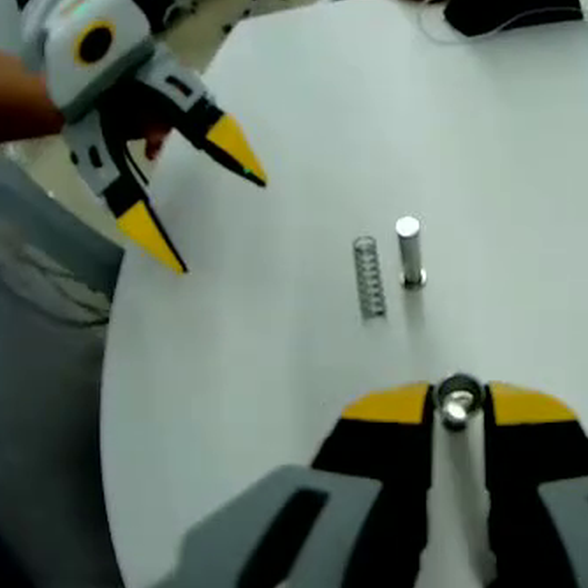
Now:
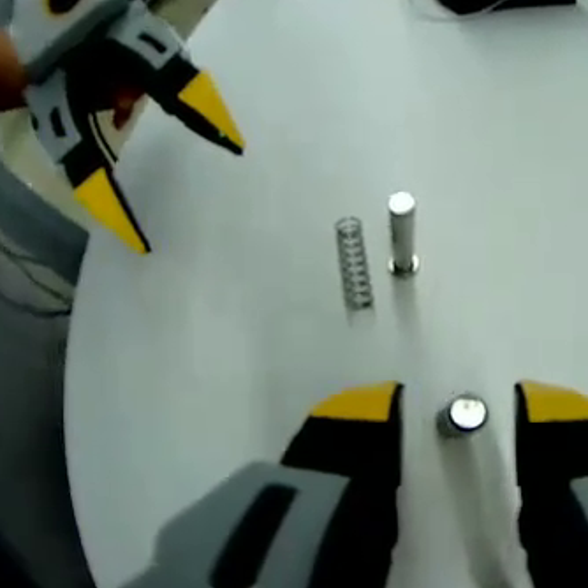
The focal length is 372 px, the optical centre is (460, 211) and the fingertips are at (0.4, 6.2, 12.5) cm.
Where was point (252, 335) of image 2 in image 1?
[280, 344]
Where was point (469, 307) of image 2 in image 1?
[472, 315]
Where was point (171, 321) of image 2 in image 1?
[206, 333]
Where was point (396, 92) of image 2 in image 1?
[408, 116]
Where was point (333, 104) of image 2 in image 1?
[349, 130]
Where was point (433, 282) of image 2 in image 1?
[440, 293]
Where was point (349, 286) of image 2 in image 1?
[365, 297]
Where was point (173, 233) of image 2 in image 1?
[205, 254]
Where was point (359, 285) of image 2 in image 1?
[374, 296]
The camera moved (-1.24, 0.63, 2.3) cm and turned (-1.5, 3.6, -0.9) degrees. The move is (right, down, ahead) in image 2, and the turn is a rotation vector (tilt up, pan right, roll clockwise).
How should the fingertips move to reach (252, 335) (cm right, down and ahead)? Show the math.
Match in image 1: (280, 344)
Lens distortion: too large to triangulate
Depth by eye ≈ 16.8 cm
Right of the camera ≈ -11.1 cm
Down from the camera ≈ 6.6 cm
From the fingertips = (right, down, depth) - fingertips = (-11.1, 6.6, 16.8) - (0.4, 6.2, 12.5) = (-11.5, 0.4, 4.3) cm
Would the fingertips close on that exact spot? no
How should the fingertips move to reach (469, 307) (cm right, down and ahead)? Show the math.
Match in image 1: (472, 315)
Lens distortion: small
Without the rotation = (472, 315) rotated by (1.5, -3.6, 0.9) degrees = (447, 305)
Disparity in x = 447 - 469 = -22 px
Pixels from centre = 447 - 460 = -13 px
Depth = (focal length * move right - pixels from centre * move ahead) / disparity = (372 * (-1.24) - (-13) * 2.3) / (-22) = (-461.28 - (-29.9)) / (-22) = -431.38 / (-22) = 19.6 cm
Right of the camera = (x - centre x) * depth / focal length = (469 - 460) * 19.6 / 372 = 0.5 cm
Down from the camera = (y - centre y) * depth / focal length = (307 - 211) * 19.6 / 372 = 5.1 cm
From the fingertips = (right, down, depth) - fingertips = (0.5, 5.1, 19.6) - (0.4, 6.2, 12.5) = (0.1, -1.1, 7.1) cm
Would the fingertips close on that exact spot? no
